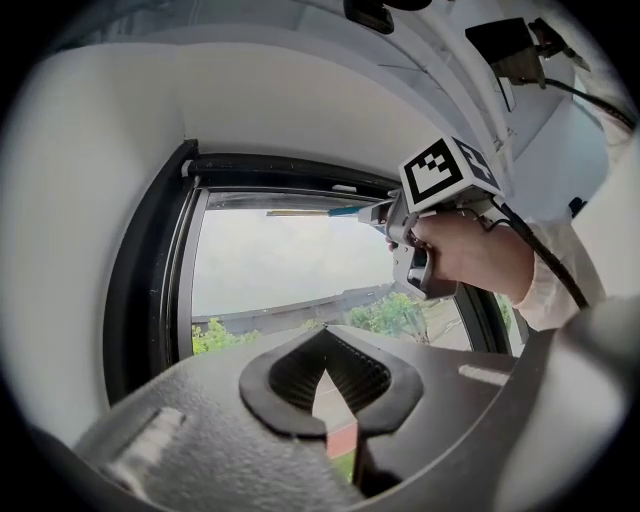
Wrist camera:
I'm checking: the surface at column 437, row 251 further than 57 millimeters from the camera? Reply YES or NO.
YES
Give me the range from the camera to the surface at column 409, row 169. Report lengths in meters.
about 0.133 meters
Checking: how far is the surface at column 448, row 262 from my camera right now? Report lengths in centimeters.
about 12.3 centimeters
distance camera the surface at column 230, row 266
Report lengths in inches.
about 12.5 inches
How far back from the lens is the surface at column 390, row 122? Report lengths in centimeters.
about 37.3 centimeters
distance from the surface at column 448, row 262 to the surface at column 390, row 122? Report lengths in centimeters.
about 50.8 centimeters
